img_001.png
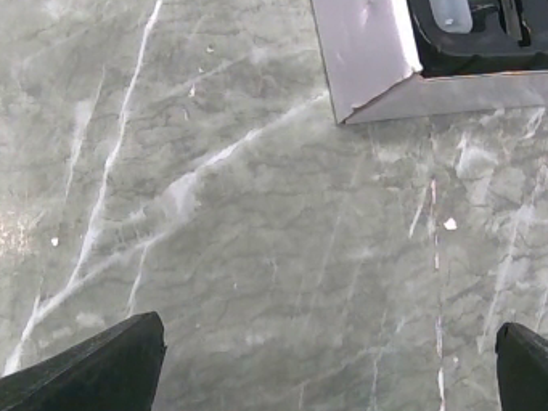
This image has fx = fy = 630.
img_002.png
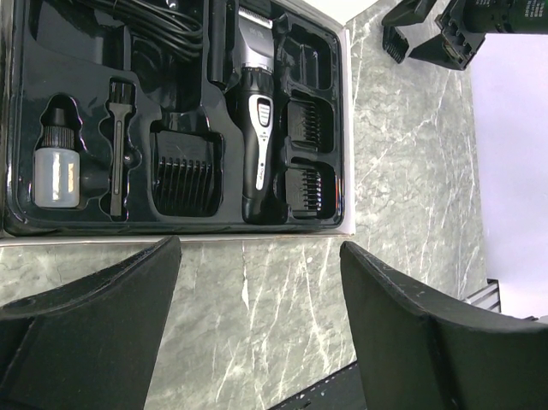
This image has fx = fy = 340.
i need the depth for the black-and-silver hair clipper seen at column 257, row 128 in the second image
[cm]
26.6
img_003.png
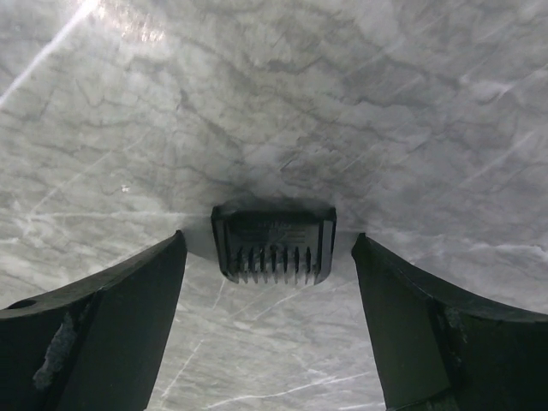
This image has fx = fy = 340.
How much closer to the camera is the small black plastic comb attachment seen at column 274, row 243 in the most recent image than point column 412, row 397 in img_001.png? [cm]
12.1
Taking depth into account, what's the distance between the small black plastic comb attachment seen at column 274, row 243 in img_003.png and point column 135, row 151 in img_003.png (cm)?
6.4
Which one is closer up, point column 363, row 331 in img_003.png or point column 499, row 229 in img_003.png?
point column 499, row 229 in img_003.png
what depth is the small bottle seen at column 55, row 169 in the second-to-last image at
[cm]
17.5
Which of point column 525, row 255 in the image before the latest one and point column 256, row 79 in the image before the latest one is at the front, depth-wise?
point column 256, row 79 in the image before the latest one
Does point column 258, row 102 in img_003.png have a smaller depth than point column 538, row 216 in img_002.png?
Yes
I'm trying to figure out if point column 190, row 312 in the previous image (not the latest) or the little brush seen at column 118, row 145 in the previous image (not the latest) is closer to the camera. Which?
little brush seen at column 118, row 145 in the previous image (not the latest)
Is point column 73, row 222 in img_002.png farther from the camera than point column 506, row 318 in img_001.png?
No
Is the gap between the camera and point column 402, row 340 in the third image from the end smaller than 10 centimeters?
No
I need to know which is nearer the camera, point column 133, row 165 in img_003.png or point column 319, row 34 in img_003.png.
point column 319, row 34 in img_003.png
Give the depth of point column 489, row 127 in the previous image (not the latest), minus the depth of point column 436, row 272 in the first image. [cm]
42.8
